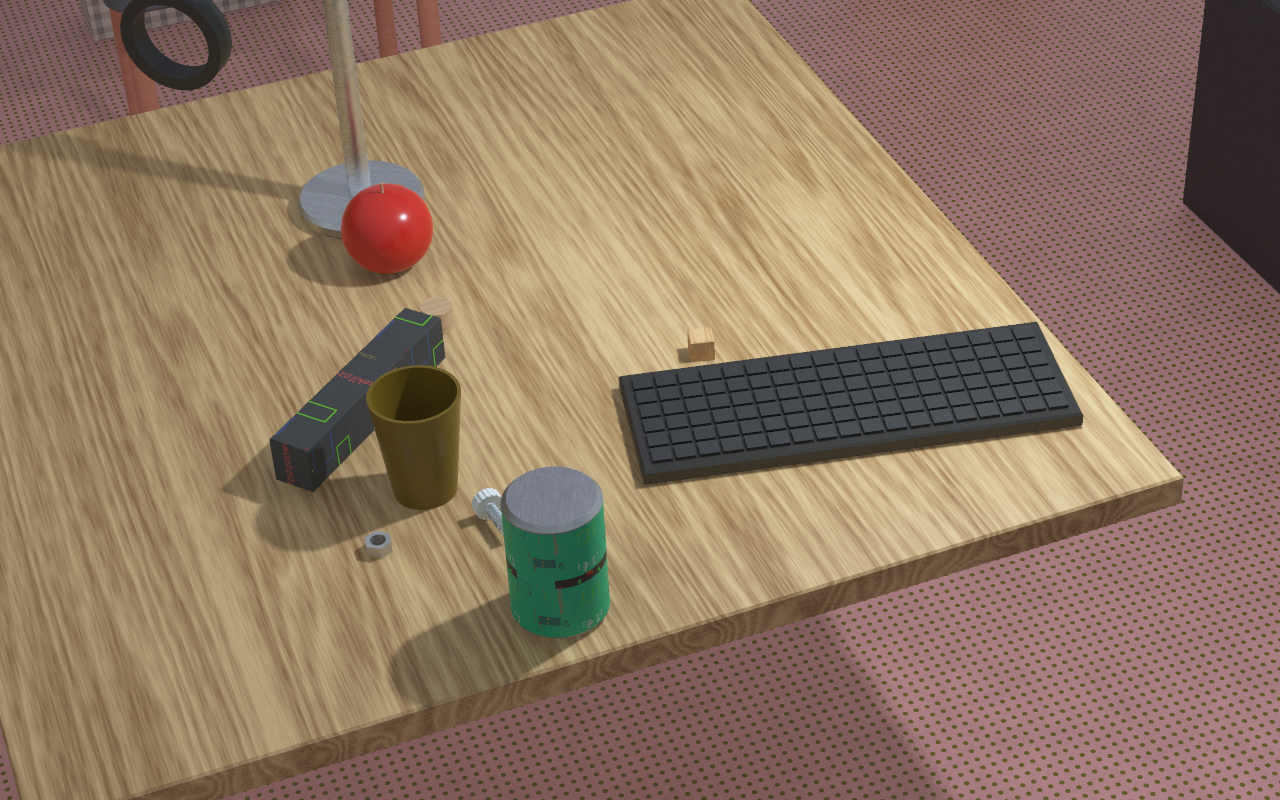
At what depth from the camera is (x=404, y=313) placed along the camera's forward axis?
2070 mm

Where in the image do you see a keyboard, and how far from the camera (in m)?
[845,402], 1.991 m

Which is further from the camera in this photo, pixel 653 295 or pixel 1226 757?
pixel 1226 757

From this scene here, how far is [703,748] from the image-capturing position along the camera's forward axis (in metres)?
2.651

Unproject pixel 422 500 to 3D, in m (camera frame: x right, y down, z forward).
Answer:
(-0.170, 0.079, 1.926)

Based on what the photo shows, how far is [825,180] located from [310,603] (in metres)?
0.699

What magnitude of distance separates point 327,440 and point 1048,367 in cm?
59.0

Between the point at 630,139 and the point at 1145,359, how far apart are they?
106.0cm

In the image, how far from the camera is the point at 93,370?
2.097 m

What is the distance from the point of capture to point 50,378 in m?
2.090

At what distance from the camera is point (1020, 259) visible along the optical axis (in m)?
3.347

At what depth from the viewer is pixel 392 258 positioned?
2153 mm

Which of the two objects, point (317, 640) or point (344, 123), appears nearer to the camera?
point (317, 640)

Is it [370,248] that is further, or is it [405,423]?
[370,248]

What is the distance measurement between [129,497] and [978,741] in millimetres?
1068

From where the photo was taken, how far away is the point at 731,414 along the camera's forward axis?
1985 millimetres

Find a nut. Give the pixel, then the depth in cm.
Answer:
[375, 546], 188.6 cm

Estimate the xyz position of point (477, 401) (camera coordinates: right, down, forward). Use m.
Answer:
(-0.135, 0.001, 2.040)

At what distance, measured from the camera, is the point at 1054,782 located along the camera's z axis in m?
2.590
